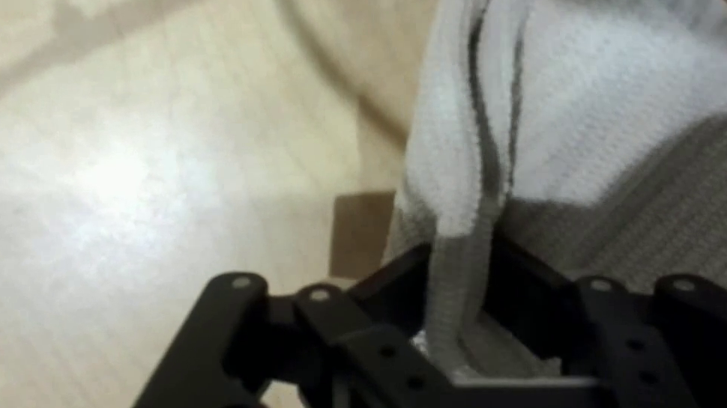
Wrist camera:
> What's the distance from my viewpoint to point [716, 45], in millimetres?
Close to 150 millimetres.
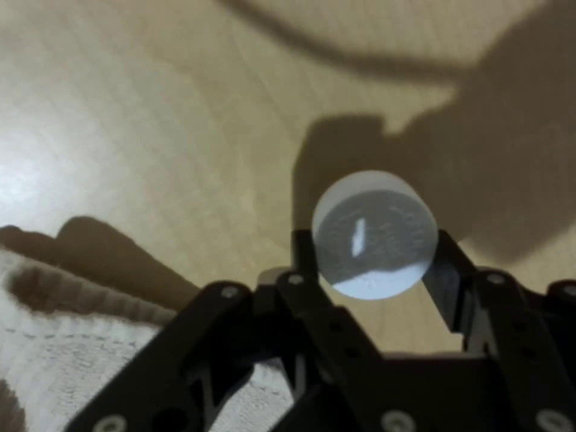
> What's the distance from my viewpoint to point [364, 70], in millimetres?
Close to 153 millimetres.
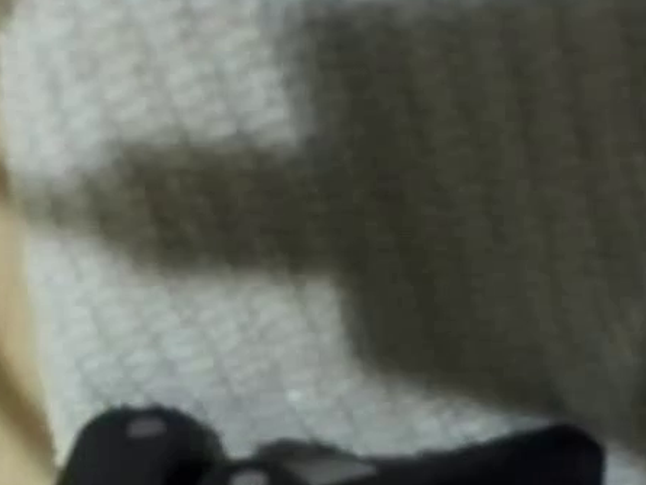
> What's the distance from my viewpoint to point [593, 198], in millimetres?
Close to 124 millimetres.
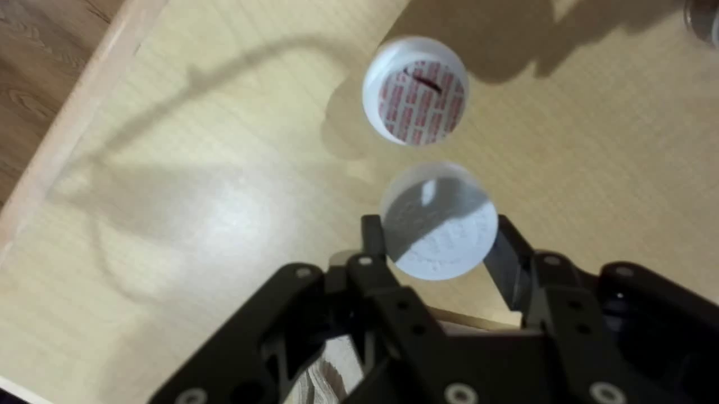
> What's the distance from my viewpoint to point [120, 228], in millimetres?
Close to 297 millimetres.
